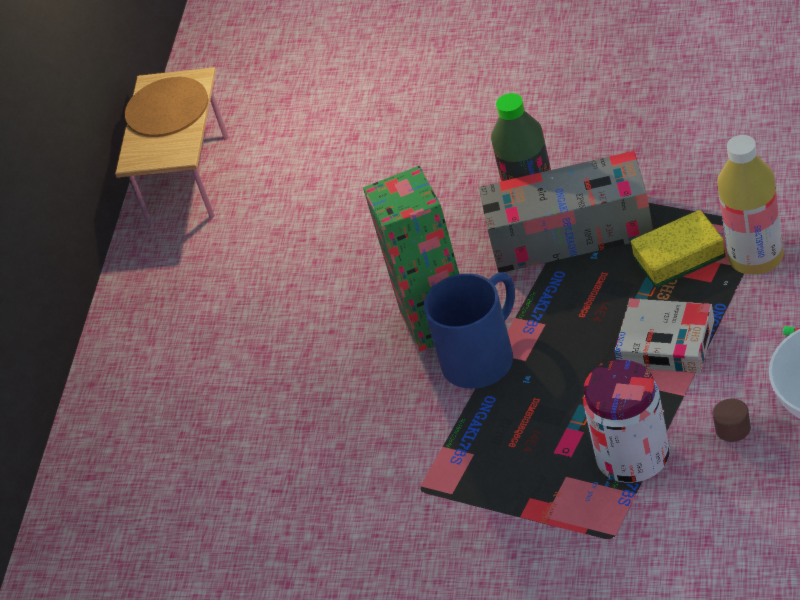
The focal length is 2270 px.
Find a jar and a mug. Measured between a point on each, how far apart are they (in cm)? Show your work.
Jar: pixel (626, 421), depth ≈ 224.1 cm
Mug: pixel (471, 328), depth ≈ 237.8 cm
Difference across the image ≈ 17.4 cm
Depth difference = 237.8 − 224.1 = 13.7 cm
Straight-line distance = √(difference across the image² + depth difference²) = √(17.4² + 13.7²) = 22.1 cm
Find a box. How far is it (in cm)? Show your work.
Pixel: (411, 243)
Edge pixels: (387, 268), (452, 248)
Span in pixels = √((452 − 387)² + (268 − 248)²) = 68 px
True span ≈ 7.3 cm
Distance from the camera = focal length × true span ÷ span in pixels = 2270 × 7.3 ÷ 68 = 243.7 cm
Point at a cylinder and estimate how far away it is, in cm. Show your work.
Pixel: (731, 420)
Edge pixels: (728, 399), (735, 441)
Span in pixels = √((735 − 728)² + (441 − 399)²) = 43 px
True span ≈ 4.4 cm
Distance from the camera = focal length × true span ÷ span in pixels = 2270 × 4.4 ÷ 43 = 232.3 cm
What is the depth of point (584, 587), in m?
2.234
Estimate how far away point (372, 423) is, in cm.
244.1
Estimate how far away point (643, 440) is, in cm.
226.2
